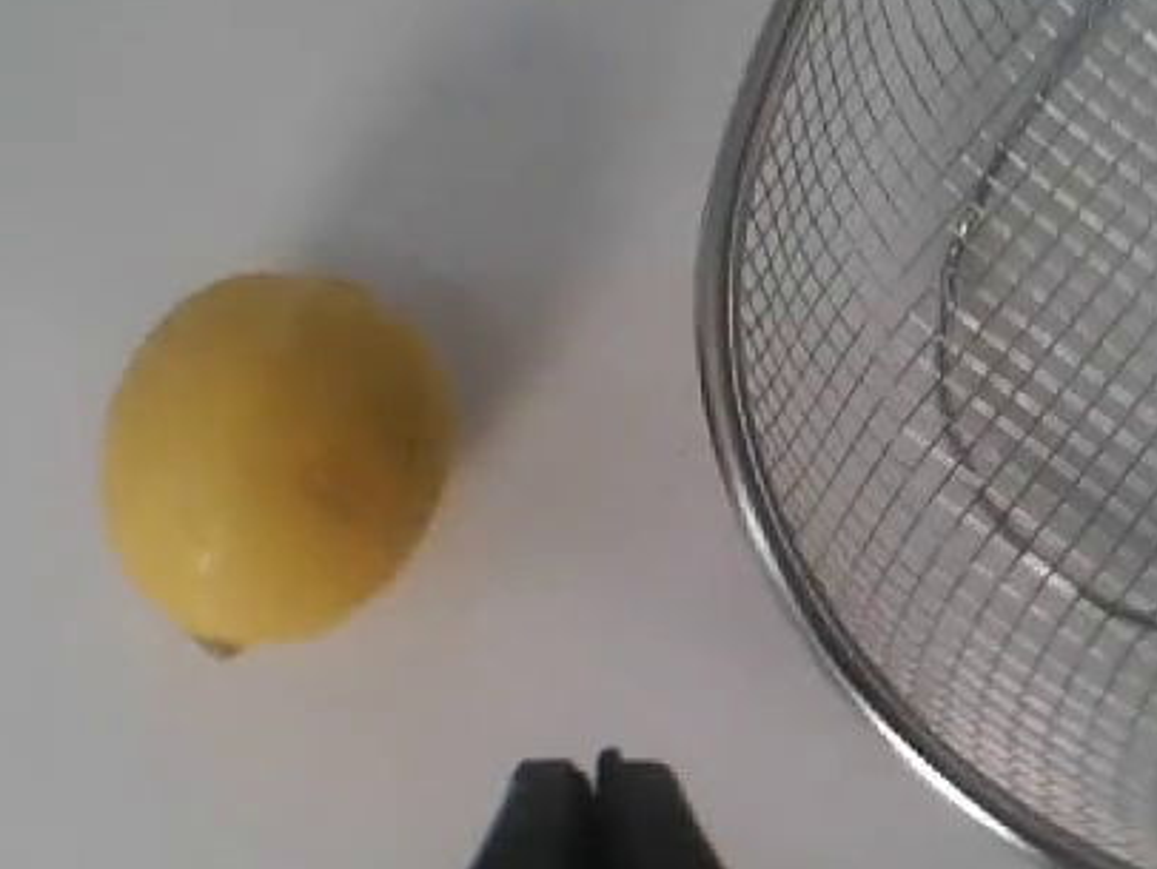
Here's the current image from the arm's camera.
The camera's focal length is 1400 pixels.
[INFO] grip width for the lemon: 0.057 metres
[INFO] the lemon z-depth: 0.227 metres
